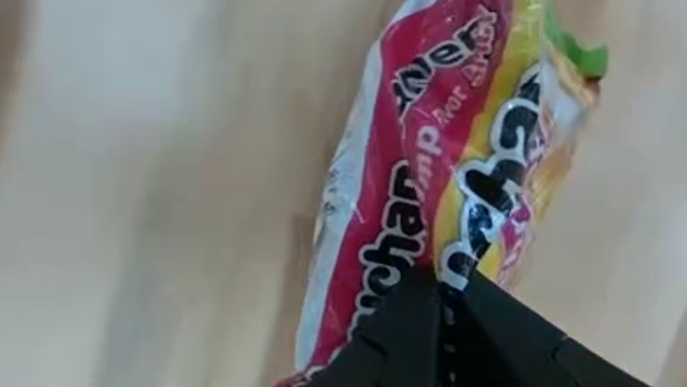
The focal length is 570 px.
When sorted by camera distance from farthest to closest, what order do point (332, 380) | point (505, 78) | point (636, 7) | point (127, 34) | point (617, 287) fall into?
point (617, 287) → point (636, 7) → point (127, 34) → point (505, 78) → point (332, 380)

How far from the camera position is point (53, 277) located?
0.615 feet

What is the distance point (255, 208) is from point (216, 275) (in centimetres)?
2.6

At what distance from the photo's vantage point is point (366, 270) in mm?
113

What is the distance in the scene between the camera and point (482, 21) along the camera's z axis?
0.103 m

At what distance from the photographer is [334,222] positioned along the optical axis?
0.119 metres

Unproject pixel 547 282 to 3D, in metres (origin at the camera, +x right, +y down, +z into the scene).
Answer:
(0.080, 0.035, 0.216)

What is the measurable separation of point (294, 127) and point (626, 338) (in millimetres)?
161

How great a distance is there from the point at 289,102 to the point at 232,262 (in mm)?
57

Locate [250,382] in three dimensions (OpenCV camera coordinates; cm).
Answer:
(-3.3, 6.7, 20.5)

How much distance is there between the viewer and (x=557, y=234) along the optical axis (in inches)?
8.38

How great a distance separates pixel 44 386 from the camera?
194 millimetres

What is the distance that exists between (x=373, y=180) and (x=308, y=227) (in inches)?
3.42

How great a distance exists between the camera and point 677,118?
21.2 centimetres

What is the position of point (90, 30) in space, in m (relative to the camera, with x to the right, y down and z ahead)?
(-0.075, -0.049, 0.176)

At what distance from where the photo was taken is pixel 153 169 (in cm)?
18.6

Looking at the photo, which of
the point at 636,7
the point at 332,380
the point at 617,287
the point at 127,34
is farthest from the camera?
the point at 617,287

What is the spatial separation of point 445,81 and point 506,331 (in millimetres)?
48

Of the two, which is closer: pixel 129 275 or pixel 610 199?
pixel 129 275

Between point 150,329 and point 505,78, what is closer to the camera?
point 505,78

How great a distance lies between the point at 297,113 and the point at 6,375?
12.6 cm

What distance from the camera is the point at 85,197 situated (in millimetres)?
184

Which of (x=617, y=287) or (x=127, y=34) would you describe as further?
(x=617, y=287)
